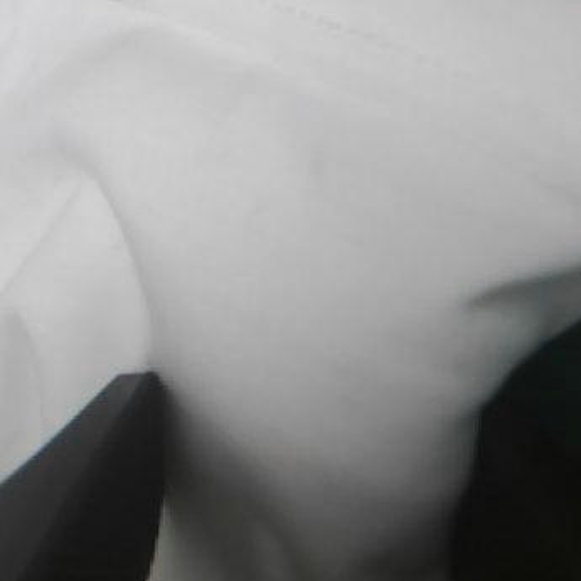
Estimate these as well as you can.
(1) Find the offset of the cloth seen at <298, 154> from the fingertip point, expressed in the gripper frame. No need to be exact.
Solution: 0 cm left, 4 cm up, 0 cm forward.
